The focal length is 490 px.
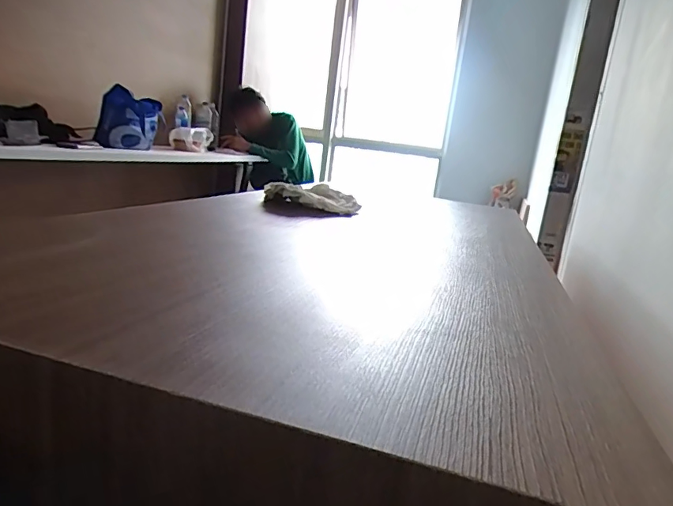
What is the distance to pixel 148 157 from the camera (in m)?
2.007

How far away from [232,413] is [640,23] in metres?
1.046

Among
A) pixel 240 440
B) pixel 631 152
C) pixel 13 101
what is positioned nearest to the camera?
pixel 240 440

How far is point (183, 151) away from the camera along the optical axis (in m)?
2.258

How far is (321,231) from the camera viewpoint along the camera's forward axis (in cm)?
81.1

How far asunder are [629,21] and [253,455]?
113.9 centimetres

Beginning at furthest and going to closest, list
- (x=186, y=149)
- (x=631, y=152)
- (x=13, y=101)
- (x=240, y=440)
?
(x=186, y=149)
(x=13, y=101)
(x=631, y=152)
(x=240, y=440)

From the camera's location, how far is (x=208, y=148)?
8.040 ft

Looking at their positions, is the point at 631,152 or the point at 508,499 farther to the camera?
the point at 631,152

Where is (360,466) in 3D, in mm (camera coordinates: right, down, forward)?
(10, 90, 206)

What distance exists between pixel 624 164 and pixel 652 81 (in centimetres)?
13.1

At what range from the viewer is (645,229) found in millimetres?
640

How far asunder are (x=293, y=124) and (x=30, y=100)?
1.396 m

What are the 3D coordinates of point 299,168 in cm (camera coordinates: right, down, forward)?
(-21.5, -49.3, 286.6)

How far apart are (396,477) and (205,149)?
7.853 ft

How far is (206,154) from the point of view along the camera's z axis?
2424 mm

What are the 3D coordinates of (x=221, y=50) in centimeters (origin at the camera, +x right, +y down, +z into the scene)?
(-59.6, -105.1, 253.6)

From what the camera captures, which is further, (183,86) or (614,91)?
(183,86)

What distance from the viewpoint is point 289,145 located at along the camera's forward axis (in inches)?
110.22

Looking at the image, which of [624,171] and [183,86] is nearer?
[624,171]

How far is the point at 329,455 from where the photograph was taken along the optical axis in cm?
20.9

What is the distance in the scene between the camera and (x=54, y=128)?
5.638ft

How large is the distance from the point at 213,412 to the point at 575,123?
74.34 inches
